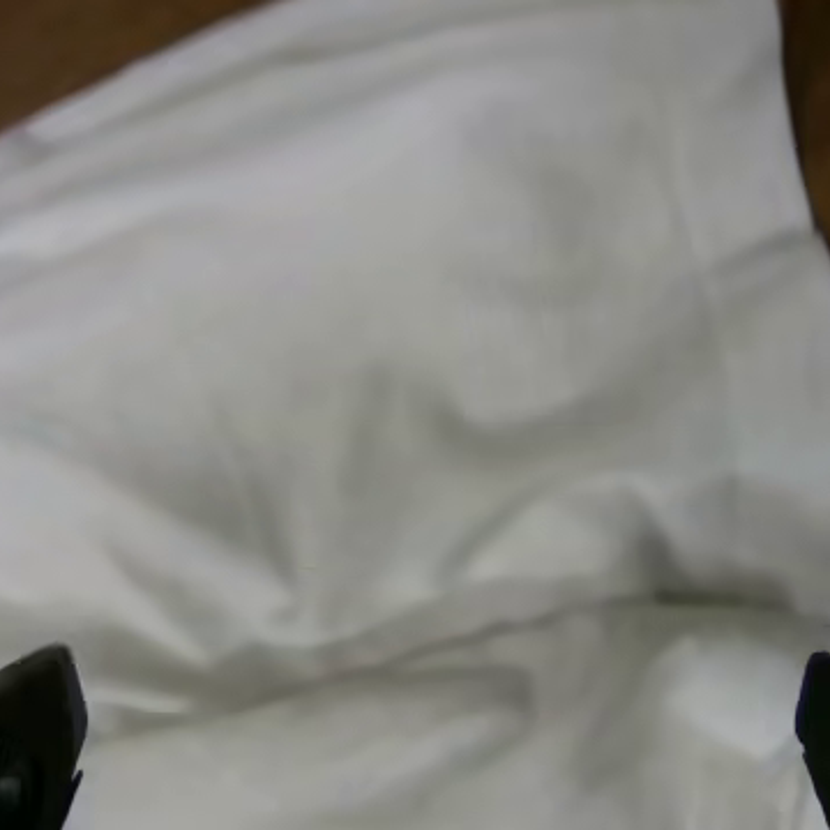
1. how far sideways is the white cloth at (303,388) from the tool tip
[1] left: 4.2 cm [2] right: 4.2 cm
1
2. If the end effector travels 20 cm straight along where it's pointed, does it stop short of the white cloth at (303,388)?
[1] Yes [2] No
2
